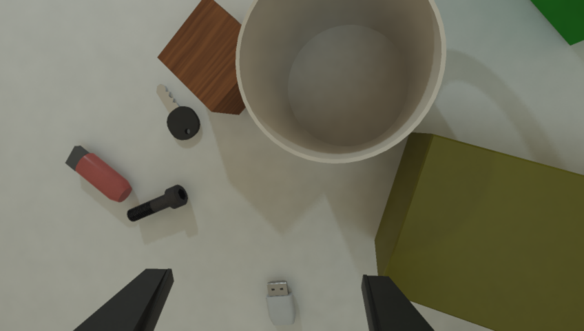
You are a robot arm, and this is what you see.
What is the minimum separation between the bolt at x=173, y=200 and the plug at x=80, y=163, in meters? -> 0.009
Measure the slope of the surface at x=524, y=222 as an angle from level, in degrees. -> 0
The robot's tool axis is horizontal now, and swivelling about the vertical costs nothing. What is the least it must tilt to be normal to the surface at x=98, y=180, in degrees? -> 90
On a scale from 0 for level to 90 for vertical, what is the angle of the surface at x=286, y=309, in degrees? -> 2
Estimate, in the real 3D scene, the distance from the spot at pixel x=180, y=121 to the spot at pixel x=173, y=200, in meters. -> 0.055
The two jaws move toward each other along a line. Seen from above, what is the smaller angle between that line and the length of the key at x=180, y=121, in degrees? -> 55
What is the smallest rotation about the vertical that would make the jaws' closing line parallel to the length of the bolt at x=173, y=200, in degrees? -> 25
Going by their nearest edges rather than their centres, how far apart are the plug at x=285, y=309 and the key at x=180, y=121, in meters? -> 0.116
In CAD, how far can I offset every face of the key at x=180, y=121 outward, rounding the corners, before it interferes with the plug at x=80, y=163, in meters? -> 0.050
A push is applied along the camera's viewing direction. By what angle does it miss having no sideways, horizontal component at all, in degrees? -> 13
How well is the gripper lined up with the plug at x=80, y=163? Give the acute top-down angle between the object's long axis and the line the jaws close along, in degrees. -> 34
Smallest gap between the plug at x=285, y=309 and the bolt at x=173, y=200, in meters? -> 0.080
